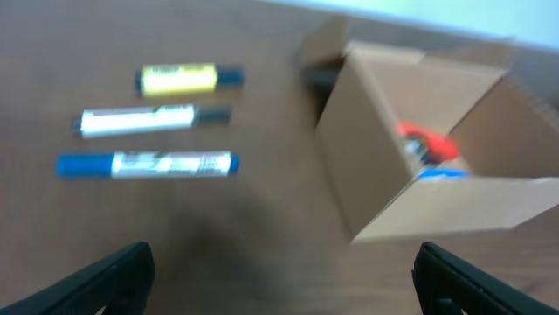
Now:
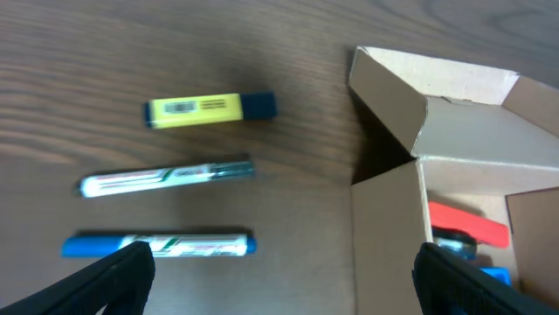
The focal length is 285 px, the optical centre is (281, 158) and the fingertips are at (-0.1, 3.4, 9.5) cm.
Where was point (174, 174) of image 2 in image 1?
[163, 108]
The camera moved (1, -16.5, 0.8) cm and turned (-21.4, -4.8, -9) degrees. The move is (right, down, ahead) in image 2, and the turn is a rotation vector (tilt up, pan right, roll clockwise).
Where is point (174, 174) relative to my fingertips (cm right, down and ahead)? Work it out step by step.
Match in image 1: (163, 108)
Lens distortion: small
With the camera's turn undone = (163, 108) rotated by (21.4, 4.8, 9) degrees = (193, -31)
Shift in y = -31 - 174 = -205 px
Pixels from centre = -31 - 158 = -189 px
Depth = (focal length · move down - pixels from centre · move ahead) / shift = (285 · (-16.5) - (-189) · 0.8) / (-205) = (-4702.5 - (-151.2)) / (-205) = -4551.3 / (-205) = 22.2 cm
Right of the camera = (x - centre x) · depth / focal length = (174 - 281) · 22.2 / 285 = -8.3 cm
Down from the camera = (y - centre y) · depth / focal length = (174 - 158) · 22.2 / 285 = 1.2 cm
From the fingertips = (right, down, depth) - fingertips = (-8.3, 1.2, 22.2) - (-0.1, 3.4, 9.5) = (-8.2, -2.2, 12.7) cm
Between the fingers? no
